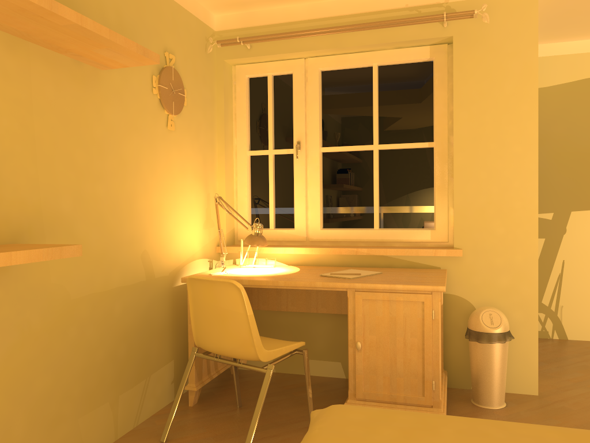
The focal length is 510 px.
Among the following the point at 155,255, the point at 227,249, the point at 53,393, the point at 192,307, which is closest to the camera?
the point at 53,393

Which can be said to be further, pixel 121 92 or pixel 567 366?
pixel 567 366

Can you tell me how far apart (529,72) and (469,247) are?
1.05m

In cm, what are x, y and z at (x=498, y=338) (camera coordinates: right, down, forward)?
(108, 62, 272)

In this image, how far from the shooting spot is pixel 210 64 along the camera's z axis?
3386mm

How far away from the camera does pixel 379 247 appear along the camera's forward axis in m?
3.21

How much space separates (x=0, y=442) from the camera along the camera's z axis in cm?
181

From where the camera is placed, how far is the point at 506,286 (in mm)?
2975

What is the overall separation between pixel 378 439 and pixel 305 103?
2.45 m

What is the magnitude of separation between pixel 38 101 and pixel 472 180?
2.30 meters

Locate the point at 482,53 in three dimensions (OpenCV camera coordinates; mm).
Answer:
(1093, -979, 2978)

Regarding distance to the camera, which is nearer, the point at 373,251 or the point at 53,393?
the point at 53,393

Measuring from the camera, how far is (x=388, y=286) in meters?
2.47

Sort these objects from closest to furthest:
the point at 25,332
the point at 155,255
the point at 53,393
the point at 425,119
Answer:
the point at 25,332 → the point at 53,393 → the point at 155,255 → the point at 425,119

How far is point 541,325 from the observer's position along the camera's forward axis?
4.21m

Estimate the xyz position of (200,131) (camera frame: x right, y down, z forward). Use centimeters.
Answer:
(-60, -57, 326)

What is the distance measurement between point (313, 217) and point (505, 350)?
1.42 meters

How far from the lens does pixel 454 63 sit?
9.92ft

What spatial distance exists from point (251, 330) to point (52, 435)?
887mm

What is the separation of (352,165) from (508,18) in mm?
1245

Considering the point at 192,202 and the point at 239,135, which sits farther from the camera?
the point at 239,135

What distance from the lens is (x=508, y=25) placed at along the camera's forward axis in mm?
2934

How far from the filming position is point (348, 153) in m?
3.38
